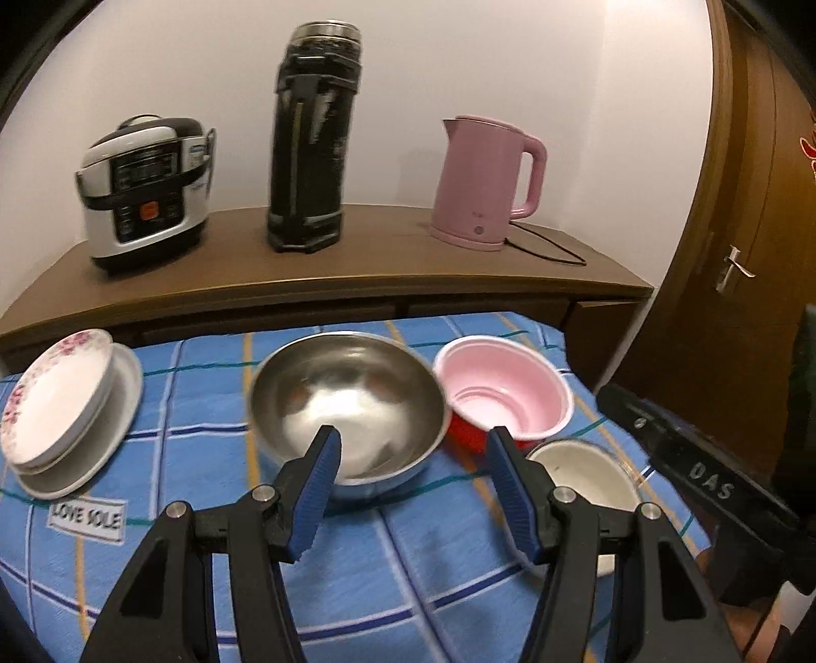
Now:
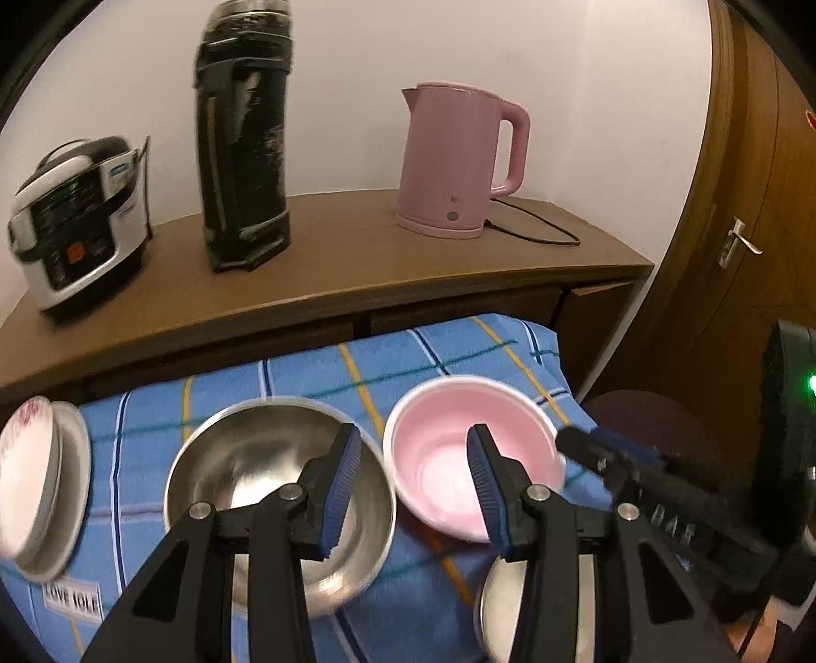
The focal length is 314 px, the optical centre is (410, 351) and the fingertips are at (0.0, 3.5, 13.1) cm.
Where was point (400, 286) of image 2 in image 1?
[437, 278]
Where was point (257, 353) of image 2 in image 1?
[311, 319]
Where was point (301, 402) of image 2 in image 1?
[371, 336]
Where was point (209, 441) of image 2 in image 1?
[285, 360]
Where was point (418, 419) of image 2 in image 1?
[458, 365]
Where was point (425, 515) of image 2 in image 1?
[471, 416]
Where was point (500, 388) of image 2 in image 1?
[521, 348]
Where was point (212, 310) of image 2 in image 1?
[277, 277]
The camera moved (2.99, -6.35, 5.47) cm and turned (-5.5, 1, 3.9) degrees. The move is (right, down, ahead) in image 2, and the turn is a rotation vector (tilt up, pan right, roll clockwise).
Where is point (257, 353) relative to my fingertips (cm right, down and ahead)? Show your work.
Match in image 1: (311, 319)
Lens distortion: small
Without the rotation = (311, 319) rotated by (5.5, -1, -3.9) degrees = (301, 295)
Shift in y = 295 - 353 = -58 px
Pixels from centre = 295 - 351 = -56 px
Depth = (focal length × move down - pixels from centre × move ahead) / shift = (314 × (-6.35) - (-56) × 5.47) / (-58) = (-1993.9 - (-306.32)) / (-58) = -1687.58 / (-58) = 29.1 cm
Right of the camera ≈ -15.5 cm
Down from the camera ≈ 0.2 cm
From the fingertips = (right, down, depth) - fingertips = (-15.5, 0.2, 29.1) - (0.0, 3.5, 13.1) = (-15.5, -3.3, 16.0) cm
Between the fingers? no
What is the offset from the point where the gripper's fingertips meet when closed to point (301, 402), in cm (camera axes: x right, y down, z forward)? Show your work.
Match in image 1: (371, 336)
Lens distortion: small
Without the rotation = (371, 336) rotated by (5.5, -1, -3.9) degrees = (363, 308)
Shift in y = 308 - 402 = -94 px
Pixels from centre = 308 - 351 = -43 px
Depth = (focal length × move down - pixels from centre × move ahead) / shift = (314 × (-6.35) - (-43) × 5.47) / (-94) = (-1993.9 - (-235.21)) / (-94) = -1758.69 / (-94) = 18.7 cm
Right of the camera ≈ -6.9 cm
Down from the camera ≈ 3.2 cm
From the fingertips = (right, down, depth) - fingertips = (-6.9, 3.2, 18.7) - (0.0, 3.5, 13.1) = (-6.9, -0.3, 5.6) cm
Between the fingers? no
